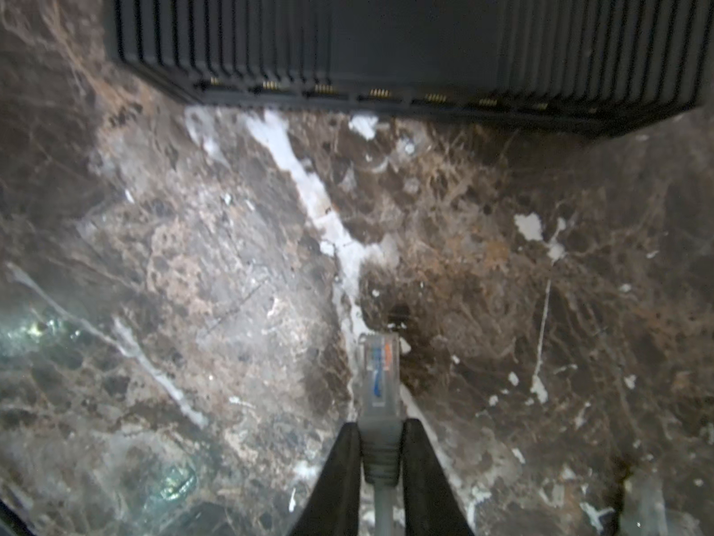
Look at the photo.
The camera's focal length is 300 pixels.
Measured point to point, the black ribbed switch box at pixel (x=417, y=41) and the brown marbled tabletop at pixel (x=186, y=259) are 93 mm apart.
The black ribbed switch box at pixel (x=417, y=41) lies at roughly 67 mm from the camera.
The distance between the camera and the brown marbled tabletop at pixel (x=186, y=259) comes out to 107 mm.
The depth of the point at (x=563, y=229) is 96 mm.
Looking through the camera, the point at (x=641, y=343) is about 100 mm away.
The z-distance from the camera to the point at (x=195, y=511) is 124 mm.
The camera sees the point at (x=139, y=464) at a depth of 122 mm.
